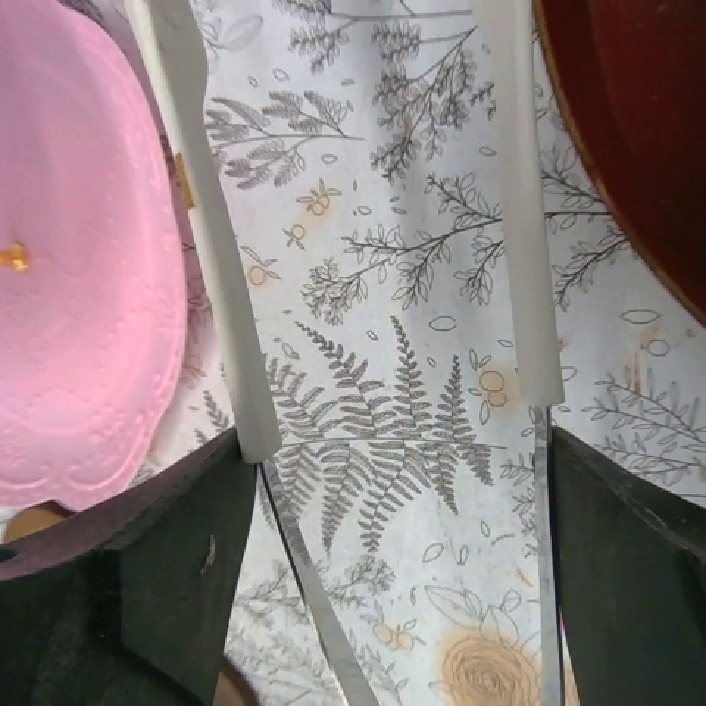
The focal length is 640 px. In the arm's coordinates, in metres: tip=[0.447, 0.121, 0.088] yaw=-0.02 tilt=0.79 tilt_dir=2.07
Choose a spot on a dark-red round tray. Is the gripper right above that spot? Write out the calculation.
Dark-red round tray: pixel (665, 65)
Going straight down, the gripper lands at: (505, 367)
Gap right in the image ~ 0.045 m
Gap up in the image ~ 0.092 m
Image right, in the arm's axes = (cos(yaw), sin(yaw)) = (cos(-0.02), sin(-0.02)) = (1.000, -0.020)
Image up, in the arm's axes = (-sin(yaw), cos(yaw)) = (0.020, 1.000)
Move = gap right * image right + gap up * image up = 0.045 * (1.000, -0.020) + 0.092 * (0.020, 1.000) = (0.047, 0.091) m
Goal = tip + move = (0.447, 0.121) + (0.047, 0.091) = (0.494, 0.212) m
Distance to move = sqrt(0.047**2 + 0.091**2) = 0.102 m
Lined up (within 0.02 m)? 0.102 >= 0.02, so no
